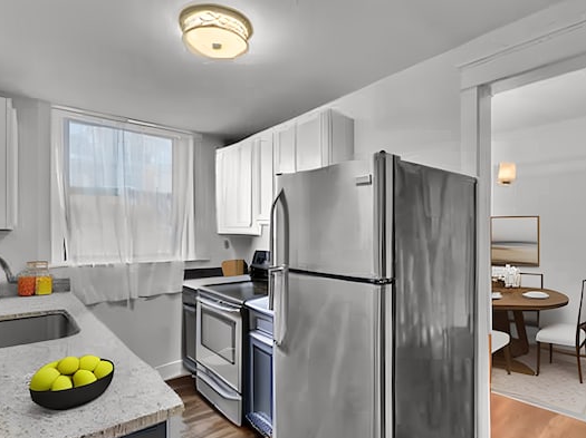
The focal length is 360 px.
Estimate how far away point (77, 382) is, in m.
0.979
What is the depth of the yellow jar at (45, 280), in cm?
263.4
